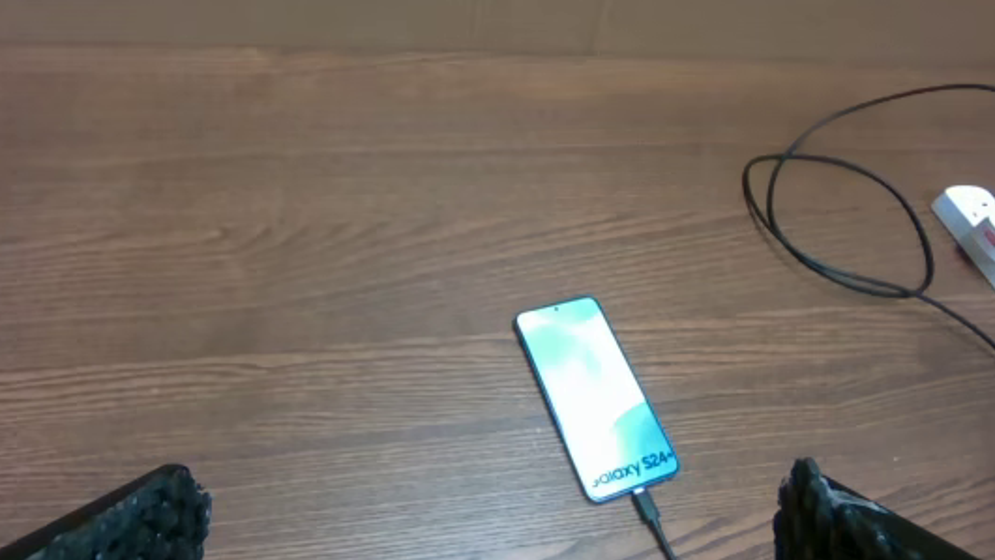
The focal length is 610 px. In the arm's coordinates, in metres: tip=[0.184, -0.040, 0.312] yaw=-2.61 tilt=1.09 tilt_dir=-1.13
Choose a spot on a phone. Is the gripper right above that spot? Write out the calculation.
Phone: at (606, 422)
Spot straight below the gripper: below the image
Error right in the image ≈ 0.136 m
Error up in the image ≈ 0.154 m
Image right, in the arm's axes = (cos(yaw), sin(yaw)) = (cos(-2.61), sin(-2.61)) = (-0.862, -0.507)
Image up, in the arm's axes = (-sin(yaw), cos(yaw)) = (0.507, -0.862)
Move = error right × image right + error up × image up = 0.136 × (-0.862, -0.507) + 0.154 × (0.507, -0.862) = (-0.039, -0.202) m
Target = tip + move = (0.184, -0.040) + (-0.039, -0.202) = (0.145, -0.242) m
Distance to move = √((-0.039)² + (-0.202)²) = 0.206 m
Lined up (within 0.02 m)? 0.206 ≥ 0.02, so no
